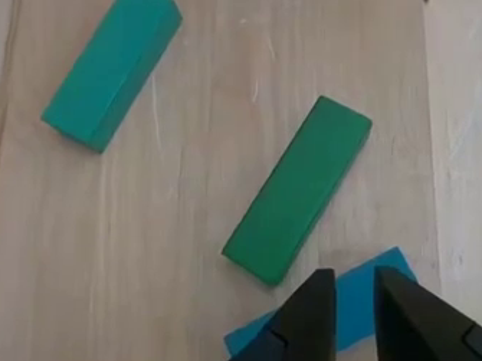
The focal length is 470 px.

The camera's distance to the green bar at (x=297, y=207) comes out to 0.18 meters.
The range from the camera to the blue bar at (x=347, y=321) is 0.16 meters.
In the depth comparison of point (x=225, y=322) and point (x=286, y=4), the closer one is point (x=225, y=322).
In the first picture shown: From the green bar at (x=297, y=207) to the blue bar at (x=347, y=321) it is 0.05 meters.
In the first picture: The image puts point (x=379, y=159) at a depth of 0.19 meters.
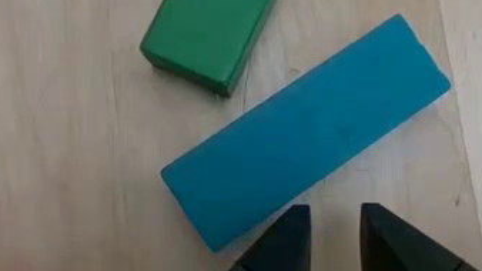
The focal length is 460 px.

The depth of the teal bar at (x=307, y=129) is 0.11 meters.
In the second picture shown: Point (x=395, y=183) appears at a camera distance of 0.12 meters.
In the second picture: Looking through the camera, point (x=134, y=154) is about 0.12 meters away.
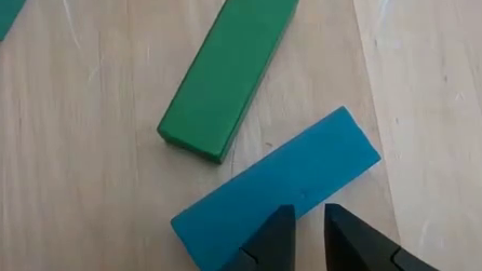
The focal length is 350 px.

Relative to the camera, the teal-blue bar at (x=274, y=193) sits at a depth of 0.12 meters.
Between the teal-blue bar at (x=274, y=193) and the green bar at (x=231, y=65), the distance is 0.05 meters.
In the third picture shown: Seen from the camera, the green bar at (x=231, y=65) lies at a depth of 0.13 meters.
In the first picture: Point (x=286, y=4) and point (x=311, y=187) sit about 0.09 meters from each other.
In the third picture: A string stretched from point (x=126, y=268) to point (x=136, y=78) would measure 0.07 meters.
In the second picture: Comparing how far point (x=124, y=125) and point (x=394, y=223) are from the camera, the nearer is point (x=394, y=223).
